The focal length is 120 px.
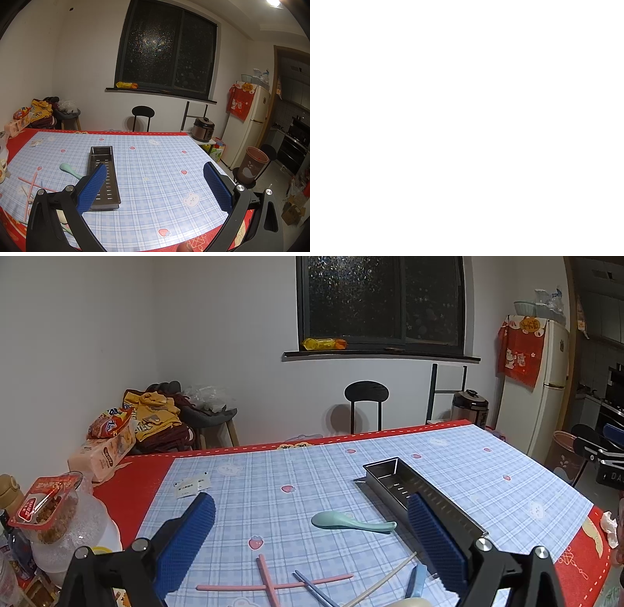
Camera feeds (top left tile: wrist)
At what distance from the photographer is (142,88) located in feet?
4.598

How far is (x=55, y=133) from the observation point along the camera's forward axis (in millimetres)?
560

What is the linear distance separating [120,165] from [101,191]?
0.151 meters

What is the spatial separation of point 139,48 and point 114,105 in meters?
0.783

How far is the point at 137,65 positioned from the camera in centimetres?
131.8

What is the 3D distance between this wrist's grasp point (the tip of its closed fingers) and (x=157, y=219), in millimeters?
249

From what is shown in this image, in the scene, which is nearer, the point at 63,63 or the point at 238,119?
the point at 63,63

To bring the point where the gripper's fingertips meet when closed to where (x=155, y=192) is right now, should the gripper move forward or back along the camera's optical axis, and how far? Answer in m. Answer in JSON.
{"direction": "forward", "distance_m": 0.223}

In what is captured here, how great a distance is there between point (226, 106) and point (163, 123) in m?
1.176

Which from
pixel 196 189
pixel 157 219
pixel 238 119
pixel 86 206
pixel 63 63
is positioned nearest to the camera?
pixel 86 206

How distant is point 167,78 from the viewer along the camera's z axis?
4.846 ft

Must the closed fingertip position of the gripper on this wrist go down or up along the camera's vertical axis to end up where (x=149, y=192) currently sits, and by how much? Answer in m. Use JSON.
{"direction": "down", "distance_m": 0.171}

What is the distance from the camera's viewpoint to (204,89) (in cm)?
170.4

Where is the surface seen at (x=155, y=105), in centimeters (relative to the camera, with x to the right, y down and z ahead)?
(1.3, -28.7, 146.7)

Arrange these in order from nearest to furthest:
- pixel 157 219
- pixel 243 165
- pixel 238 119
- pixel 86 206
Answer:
pixel 86 206 → pixel 157 219 → pixel 243 165 → pixel 238 119

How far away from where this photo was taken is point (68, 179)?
315 millimetres

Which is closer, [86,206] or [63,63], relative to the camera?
[86,206]

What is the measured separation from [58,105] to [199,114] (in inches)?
71.86

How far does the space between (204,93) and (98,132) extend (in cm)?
164.4

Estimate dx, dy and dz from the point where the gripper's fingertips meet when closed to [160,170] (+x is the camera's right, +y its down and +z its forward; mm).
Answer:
(23, 129, 327)

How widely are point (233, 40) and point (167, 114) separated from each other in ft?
5.802

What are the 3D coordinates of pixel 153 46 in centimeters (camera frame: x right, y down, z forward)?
(-0.6, -105.0, 125.2)

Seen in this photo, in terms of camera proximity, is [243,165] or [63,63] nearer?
[243,165]

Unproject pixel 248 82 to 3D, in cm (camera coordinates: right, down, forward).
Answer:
(139.9, -69.1, 124.7)

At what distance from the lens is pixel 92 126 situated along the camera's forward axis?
1.350 metres

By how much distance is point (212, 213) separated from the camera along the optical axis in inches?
10.80

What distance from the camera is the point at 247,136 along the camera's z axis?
1.298 m
